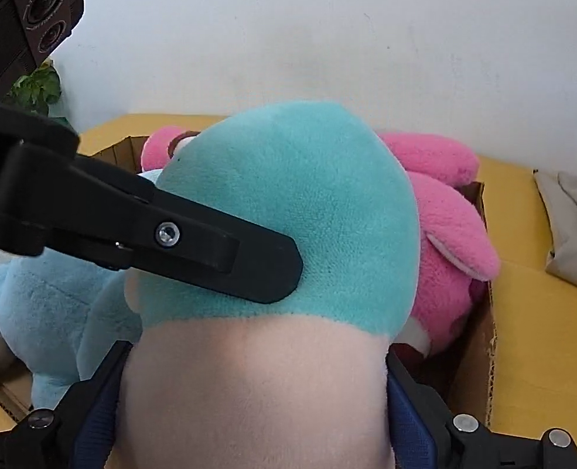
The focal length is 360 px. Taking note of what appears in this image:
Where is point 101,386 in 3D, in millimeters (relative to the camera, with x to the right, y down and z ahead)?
(-52, 43, 84)

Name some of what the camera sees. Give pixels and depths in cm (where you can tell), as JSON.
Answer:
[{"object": "light blue plush", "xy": [45, 309], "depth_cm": 16.3}, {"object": "cardboard box", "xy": [484, 345], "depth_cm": 17.6}, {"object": "yellow table", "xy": [566, 391]}, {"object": "pink plush", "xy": [438, 209], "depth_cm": 20.7}]

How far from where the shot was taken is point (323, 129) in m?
0.11

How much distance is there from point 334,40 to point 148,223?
74.6 centimetres

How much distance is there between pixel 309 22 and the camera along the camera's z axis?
2.210 feet

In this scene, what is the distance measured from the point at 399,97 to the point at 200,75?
1.613ft

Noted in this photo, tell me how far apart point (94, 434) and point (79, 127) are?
1.32 metres

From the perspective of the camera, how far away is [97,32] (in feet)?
2.85

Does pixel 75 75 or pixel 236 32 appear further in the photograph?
pixel 75 75

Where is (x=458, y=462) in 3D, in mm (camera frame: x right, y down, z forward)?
(41, 52, 64)

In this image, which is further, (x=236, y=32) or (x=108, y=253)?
(x=236, y=32)

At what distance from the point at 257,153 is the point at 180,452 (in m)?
0.09

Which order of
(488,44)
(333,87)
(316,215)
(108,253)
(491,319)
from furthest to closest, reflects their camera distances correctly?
(333,87) > (488,44) > (491,319) > (316,215) > (108,253)

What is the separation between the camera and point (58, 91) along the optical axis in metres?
1.02

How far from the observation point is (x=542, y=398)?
21.1 centimetres

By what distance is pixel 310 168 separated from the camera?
4.14 inches

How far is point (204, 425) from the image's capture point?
8.0cm

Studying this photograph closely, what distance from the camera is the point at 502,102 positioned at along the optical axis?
600 mm
